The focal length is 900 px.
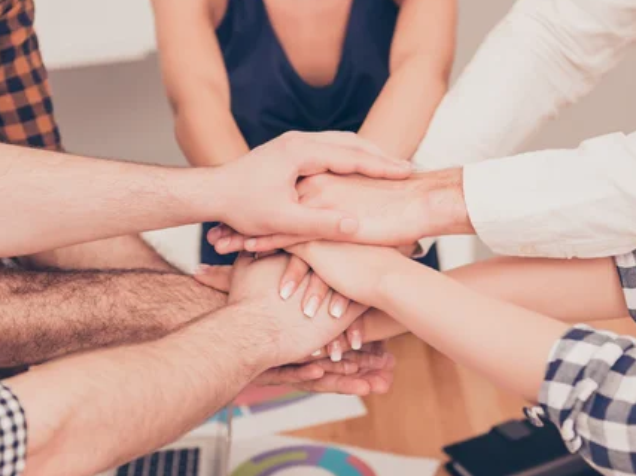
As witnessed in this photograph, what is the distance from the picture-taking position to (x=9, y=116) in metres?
1.34

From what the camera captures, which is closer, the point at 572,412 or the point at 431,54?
the point at 572,412

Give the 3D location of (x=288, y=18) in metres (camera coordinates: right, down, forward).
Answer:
(-0.05, -0.36, 1.46)

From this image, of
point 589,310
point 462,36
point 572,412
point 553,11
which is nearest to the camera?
point 572,412

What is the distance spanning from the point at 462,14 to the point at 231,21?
80 cm

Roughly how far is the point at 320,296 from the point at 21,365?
380mm

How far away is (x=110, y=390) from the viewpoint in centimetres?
76

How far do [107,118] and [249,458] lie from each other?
3.52 feet

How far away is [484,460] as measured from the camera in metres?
1.16

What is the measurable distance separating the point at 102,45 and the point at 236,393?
1112 mm

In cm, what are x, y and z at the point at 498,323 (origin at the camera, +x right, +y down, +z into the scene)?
(17, 8, 84)

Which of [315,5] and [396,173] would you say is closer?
[396,173]

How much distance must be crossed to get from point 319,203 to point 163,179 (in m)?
0.19

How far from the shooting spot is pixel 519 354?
81 cm

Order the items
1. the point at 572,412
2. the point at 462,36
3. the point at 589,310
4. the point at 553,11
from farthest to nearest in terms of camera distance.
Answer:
the point at 462,36
the point at 553,11
the point at 589,310
the point at 572,412

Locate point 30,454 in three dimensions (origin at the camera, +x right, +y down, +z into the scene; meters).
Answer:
(-0.22, 0.16, 0.68)

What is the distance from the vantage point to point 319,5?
4.77 feet

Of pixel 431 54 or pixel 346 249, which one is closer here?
pixel 346 249

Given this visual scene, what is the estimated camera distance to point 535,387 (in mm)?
795

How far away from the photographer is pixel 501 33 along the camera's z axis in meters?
1.29

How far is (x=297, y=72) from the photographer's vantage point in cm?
147

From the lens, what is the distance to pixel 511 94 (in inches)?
49.0

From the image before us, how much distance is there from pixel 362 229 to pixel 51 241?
0.37m
